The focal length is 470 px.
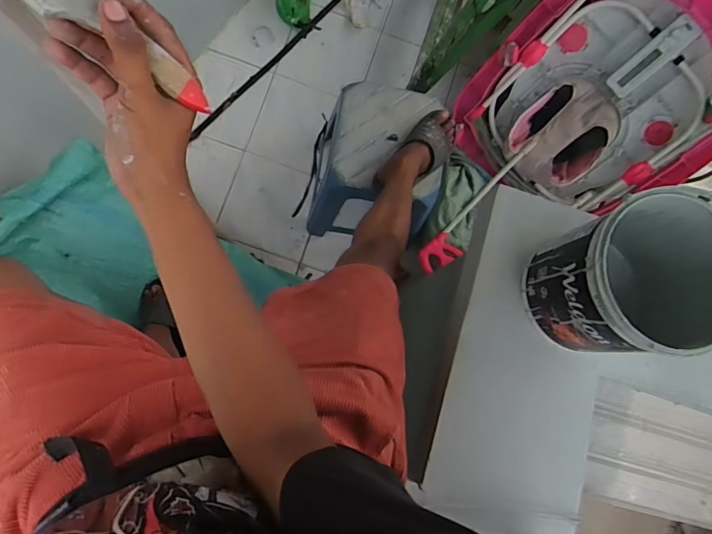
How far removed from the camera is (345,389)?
0.515 metres

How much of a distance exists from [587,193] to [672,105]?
28.2cm

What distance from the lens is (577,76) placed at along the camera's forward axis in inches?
50.76

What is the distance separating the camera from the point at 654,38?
117.4 centimetres

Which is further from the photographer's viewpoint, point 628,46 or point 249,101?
point 249,101

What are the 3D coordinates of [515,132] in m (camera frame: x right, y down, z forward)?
(0.451, -0.379, 1.348)

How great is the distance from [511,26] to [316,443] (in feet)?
3.961

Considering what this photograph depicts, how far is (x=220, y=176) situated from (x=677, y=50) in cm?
126.2

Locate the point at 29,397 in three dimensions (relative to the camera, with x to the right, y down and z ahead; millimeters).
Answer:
(-340, 136, 481)

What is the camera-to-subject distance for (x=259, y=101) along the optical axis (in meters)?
1.637

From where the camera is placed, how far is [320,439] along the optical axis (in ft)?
1.238

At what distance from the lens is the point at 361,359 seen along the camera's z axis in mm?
586

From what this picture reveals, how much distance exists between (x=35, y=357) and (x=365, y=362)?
1.204ft

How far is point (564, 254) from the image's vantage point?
58.7 cm

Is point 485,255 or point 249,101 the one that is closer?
point 485,255

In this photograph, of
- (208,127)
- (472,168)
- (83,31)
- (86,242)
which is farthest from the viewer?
(208,127)

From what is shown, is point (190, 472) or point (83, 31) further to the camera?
point (190, 472)

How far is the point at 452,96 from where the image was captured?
1.401m

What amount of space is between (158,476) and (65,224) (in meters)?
0.820

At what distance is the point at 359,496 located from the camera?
0.910 ft

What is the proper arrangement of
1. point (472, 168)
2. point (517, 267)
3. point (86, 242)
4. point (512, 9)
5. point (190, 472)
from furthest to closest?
point (472, 168), point (512, 9), point (86, 242), point (517, 267), point (190, 472)

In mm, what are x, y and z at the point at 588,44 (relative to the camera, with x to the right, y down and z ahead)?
(612, -583, 1265)

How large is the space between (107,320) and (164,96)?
36.1 centimetres
